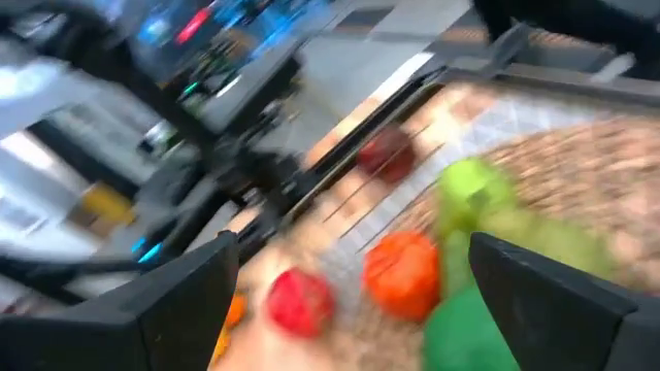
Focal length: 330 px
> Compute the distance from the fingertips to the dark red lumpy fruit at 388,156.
35.6 centimetres
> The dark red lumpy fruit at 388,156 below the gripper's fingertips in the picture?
no
